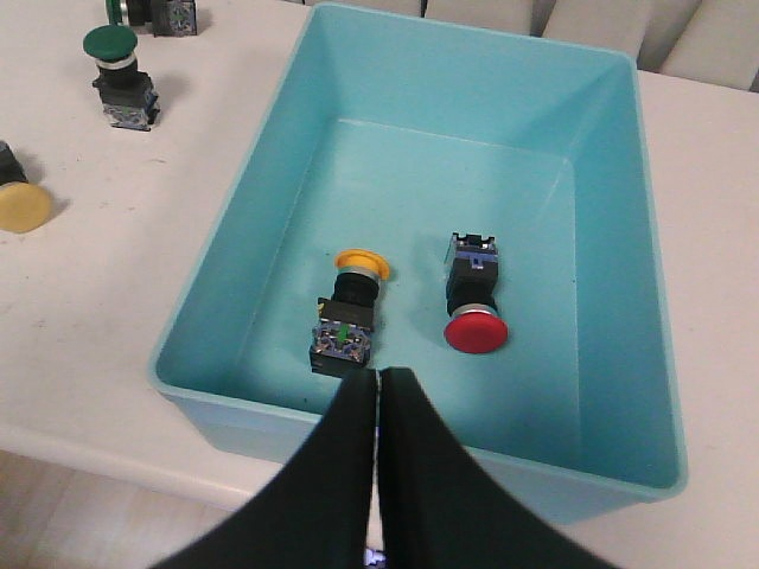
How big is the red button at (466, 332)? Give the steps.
Physical size ≈ 3.7 cm
Edge pixels: (445, 332), (506, 332)
Size in pixels = 506 − 445 = 61 px
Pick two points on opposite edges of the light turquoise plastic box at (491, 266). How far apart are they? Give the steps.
Physical size ≈ 23.2 cm
Edge pixels: (226, 209), (663, 303)
Size in pixels = √((663 − 226)² + (303 − 209)²) = 447 px
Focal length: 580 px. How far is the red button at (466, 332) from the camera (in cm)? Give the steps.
Distance = focal length × physical size / size in pixels = 580 × 3.7 / 61 = 35.2 cm
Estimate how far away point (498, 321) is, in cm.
35.2
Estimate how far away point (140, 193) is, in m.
0.45
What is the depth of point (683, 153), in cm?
51.6
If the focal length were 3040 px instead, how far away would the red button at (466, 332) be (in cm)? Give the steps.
Distance = focal length × physical size / size in pixels = 3040 × 3.7 / 61 = 184.4 cm
